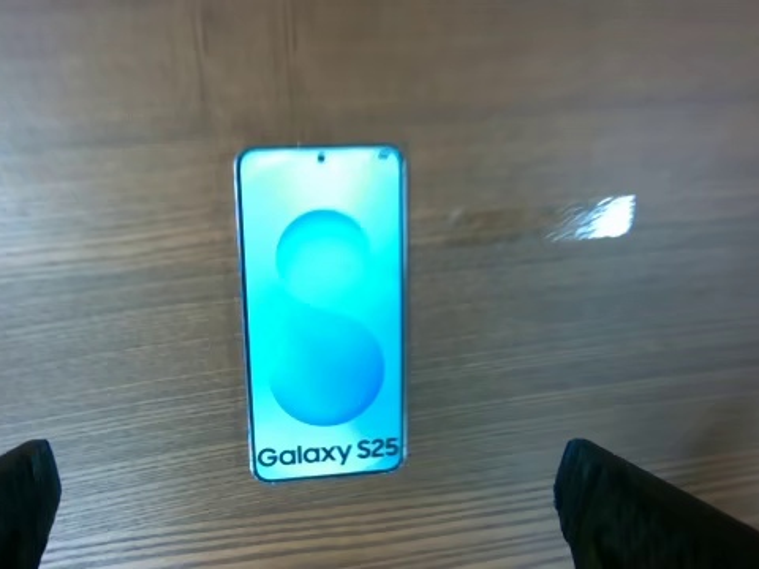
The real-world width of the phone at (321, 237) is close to 69mm.
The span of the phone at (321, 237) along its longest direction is 142mm.
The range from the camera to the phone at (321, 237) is 210mm.
